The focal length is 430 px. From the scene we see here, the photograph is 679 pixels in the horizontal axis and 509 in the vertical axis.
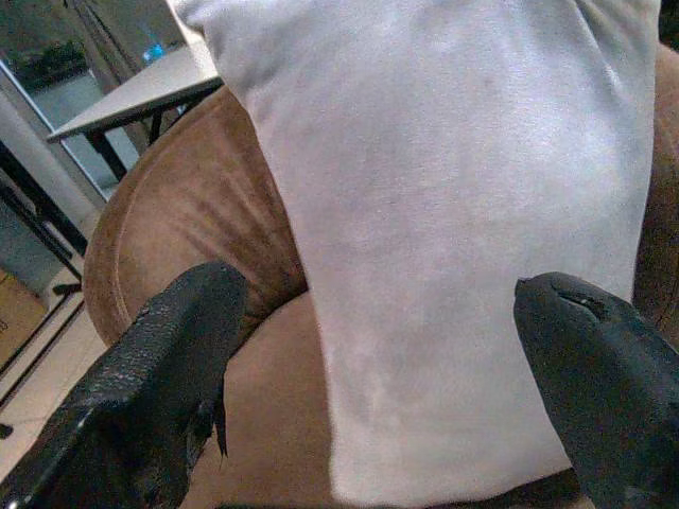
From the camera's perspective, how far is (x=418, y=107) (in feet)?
0.705

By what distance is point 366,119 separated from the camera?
0.730 ft

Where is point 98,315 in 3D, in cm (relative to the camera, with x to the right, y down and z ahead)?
(-35.2, 8.9, 61.4)

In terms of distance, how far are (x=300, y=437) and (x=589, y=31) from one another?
1.533ft

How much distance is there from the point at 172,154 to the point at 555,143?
582 mm

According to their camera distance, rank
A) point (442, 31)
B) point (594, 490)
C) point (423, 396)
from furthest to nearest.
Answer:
point (423, 396) > point (442, 31) > point (594, 490)

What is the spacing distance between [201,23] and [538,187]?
203mm

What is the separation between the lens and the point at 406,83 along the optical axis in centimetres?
21.3

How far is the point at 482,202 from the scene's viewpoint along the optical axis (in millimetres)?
221

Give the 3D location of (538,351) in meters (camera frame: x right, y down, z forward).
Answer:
(0.042, 0.021, 0.093)

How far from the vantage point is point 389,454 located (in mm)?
290

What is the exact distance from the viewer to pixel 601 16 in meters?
0.218

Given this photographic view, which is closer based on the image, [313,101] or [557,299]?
[557,299]

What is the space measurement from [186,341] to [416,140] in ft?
0.581

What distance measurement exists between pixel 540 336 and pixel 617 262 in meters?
0.184

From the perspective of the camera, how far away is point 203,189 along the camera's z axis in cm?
66.0

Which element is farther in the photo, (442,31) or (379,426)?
(379,426)

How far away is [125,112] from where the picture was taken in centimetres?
89.1

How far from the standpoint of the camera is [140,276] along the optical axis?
0.606 meters

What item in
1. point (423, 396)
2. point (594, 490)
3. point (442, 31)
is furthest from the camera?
point (423, 396)

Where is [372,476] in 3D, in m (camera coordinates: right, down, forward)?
(0.021, 0.158, 0.303)

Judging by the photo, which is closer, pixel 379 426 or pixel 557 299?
pixel 557 299

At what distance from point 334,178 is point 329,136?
2.3 cm
